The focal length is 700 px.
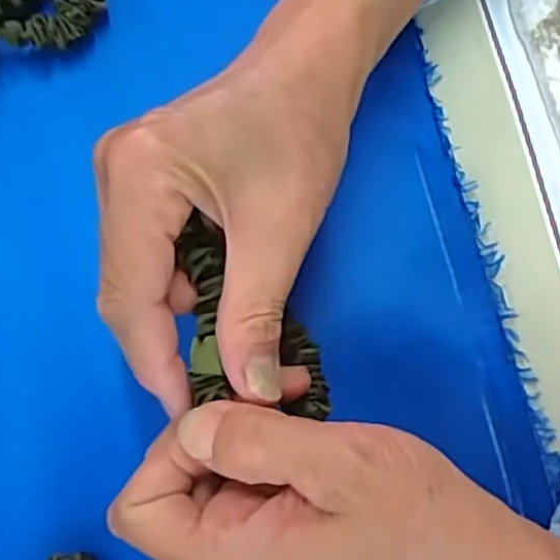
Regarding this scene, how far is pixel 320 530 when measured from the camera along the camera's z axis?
21.2cm

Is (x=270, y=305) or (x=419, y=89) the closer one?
(x=270, y=305)

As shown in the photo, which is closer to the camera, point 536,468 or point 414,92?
point 536,468

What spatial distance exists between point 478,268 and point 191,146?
0.149 m

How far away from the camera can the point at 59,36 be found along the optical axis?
0.337 metres

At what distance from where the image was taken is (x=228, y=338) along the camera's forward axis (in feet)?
0.758

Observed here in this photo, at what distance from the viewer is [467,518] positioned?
21.7 centimetres

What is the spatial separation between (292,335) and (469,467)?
101mm

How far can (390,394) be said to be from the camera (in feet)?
1.020

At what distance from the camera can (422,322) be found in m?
0.313

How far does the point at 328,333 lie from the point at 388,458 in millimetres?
104

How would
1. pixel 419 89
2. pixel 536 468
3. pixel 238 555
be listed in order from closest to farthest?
pixel 238 555, pixel 536 468, pixel 419 89

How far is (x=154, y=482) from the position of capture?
0.227 m

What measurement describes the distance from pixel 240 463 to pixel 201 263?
0.069 meters

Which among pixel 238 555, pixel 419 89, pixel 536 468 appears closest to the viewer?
pixel 238 555

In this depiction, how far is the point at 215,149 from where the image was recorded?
0.729 ft

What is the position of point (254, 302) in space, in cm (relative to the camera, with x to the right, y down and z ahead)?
(-0.8, 0.7, 23.2)

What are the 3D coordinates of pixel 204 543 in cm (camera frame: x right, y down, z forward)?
(-2.3, 8.0, 21.5)

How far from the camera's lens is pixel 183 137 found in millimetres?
219

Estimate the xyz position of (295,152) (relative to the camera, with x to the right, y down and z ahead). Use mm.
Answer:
(6, -42, 232)

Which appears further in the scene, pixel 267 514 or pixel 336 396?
pixel 336 396

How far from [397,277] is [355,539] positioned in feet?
0.445

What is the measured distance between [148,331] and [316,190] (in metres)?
0.071
